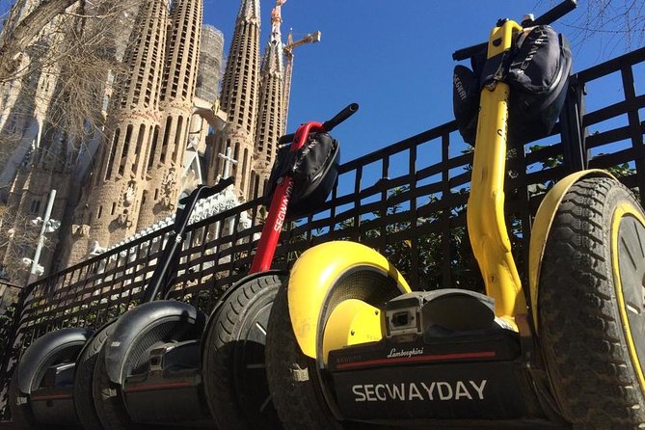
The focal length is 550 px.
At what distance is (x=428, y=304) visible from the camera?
5.23 ft

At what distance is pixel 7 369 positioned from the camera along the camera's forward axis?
6.82 meters

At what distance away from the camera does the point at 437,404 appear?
1.50 metres

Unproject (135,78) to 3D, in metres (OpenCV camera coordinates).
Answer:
(-17.11, -12.48, 50.00)

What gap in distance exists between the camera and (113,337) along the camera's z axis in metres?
2.74

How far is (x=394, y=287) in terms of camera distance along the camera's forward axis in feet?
7.50

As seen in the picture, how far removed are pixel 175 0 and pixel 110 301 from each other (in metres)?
59.8

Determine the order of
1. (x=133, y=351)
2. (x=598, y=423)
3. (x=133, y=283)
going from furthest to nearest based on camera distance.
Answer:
(x=133, y=283)
(x=133, y=351)
(x=598, y=423)

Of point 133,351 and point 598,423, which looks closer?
point 598,423

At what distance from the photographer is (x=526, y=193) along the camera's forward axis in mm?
2477

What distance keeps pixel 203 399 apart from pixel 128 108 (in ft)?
170

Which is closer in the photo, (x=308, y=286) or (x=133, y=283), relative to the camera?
(x=308, y=286)

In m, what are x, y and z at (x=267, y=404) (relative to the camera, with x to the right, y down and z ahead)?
(-0.23, 0.80, 2.31)

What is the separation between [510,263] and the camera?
1780 millimetres

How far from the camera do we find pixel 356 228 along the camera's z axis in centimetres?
337

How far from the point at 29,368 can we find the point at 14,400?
233mm

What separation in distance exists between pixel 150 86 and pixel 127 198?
450 inches

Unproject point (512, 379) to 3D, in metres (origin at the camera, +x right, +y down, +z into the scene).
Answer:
(0.48, 0.41, 1.38)

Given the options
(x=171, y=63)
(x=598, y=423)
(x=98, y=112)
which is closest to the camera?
(x=598, y=423)

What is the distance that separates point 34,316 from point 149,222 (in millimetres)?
43123

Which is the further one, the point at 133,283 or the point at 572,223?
the point at 133,283

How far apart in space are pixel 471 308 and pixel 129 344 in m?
1.84

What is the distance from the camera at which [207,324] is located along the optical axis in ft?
7.76
